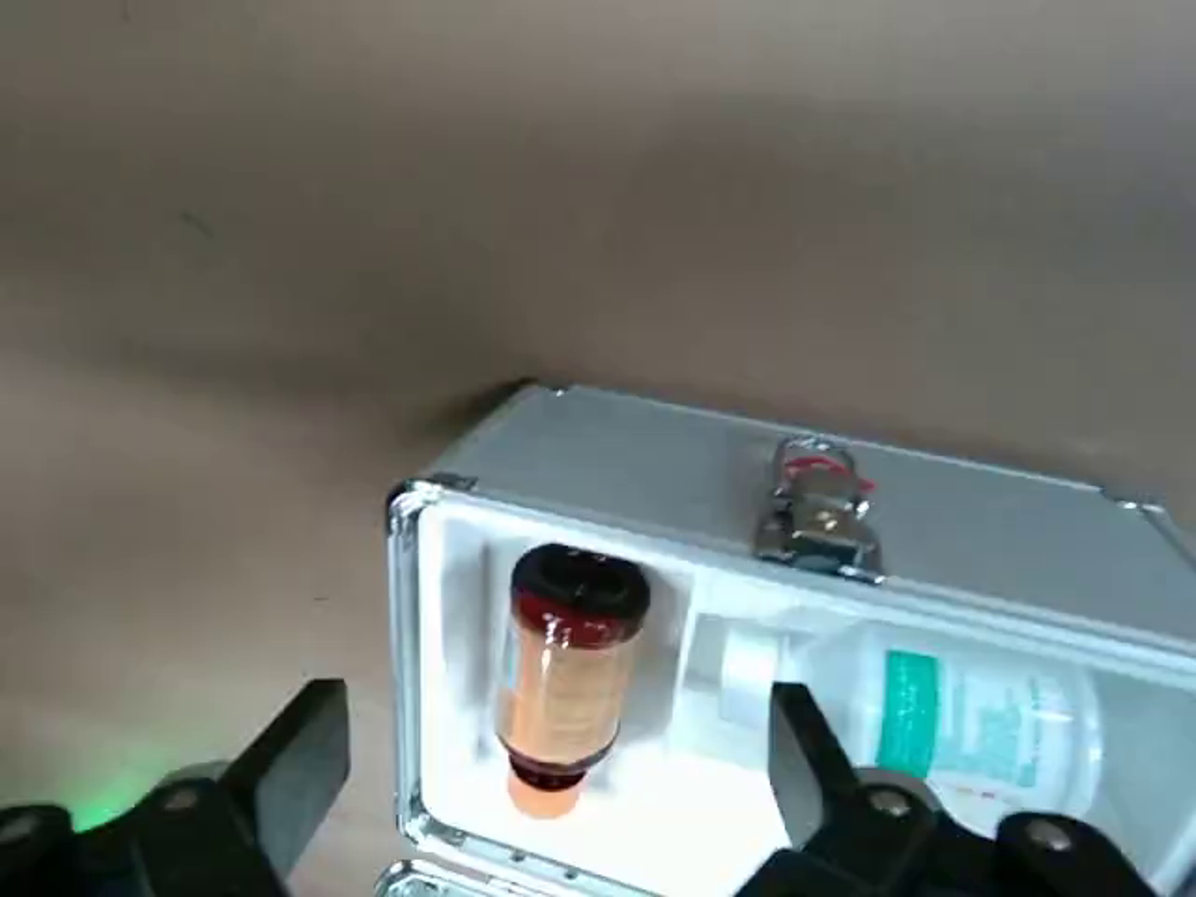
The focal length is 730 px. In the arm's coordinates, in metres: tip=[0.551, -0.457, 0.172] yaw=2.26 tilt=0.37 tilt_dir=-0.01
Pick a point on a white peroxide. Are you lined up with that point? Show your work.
White peroxide: pixel (963, 718)
Where the gripper would land: (622, 562)
Offset right in the picture ≈ 0.095 m
Offset up in the picture ≈ -0.033 m
Picture right, in the arm's axes = (cos(yaw), sin(yaw)) = (cos(2.26), sin(2.26)) = (-0.636, 0.772)
Picture up, in the arm's axes = (-sin(yaw), cos(yaw)) = (-0.772, -0.636)
Move = offset right × picture right + offset up × picture up = 0.095 × (-0.636, 0.772) + (-0.033) × (-0.772, -0.636) = (-0.035, 0.094) m
New position = tip + move = (0.551, -0.457) + (-0.035, 0.094) = (0.516, -0.363) m
Distance to move = √((-0.035)² + 0.094²) = 0.100 m
Lined up (within 0.02 m)? 0.100 ≥ 0.02, so no
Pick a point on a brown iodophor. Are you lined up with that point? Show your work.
Brown iodophor: pixel (565, 683)
Where the gripper would land: (622, 562)
Offset right in the picture ≈ -0.016 m
Offset up in the picture ≈ -0.041 m
Picture right, in the arm's axes = (cos(yaw), sin(yaw)) = (cos(2.26), sin(2.26)) = (-0.636, 0.772)
Picture up, in the arm's axes = (-sin(yaw), cos(yaw)) = (-0.772, -0.636)
Move = offset right × picture right + offset up × picture up = -0.016 × (-0.636, 0.772) + (-0.041) × (-0.772, -0.636) = (0.042, 0.014) m
New position = tip + move = (0.551, -0.457) + (0.042, 0.014) = (0.593, -0.443) m
Distance to move = √(0.042² + 0.014²) = 0.044 m
Lined up (within 0.02 m)? 0.044 ≥ 0.02, so no
